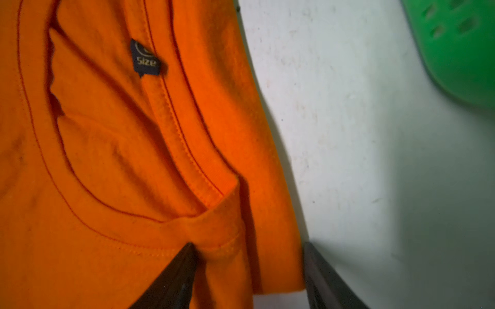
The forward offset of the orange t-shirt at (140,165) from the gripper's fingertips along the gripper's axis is 0.021 m.
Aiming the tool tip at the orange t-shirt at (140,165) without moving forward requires 0.061 m to the left and 0.039 m up.
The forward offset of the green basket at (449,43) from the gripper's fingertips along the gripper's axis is 0.010 m.
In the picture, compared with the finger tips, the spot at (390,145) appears higher.
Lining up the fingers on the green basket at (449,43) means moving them 0.072 m to the right and 0.093 m up.
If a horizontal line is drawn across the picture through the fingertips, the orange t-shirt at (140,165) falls above it.
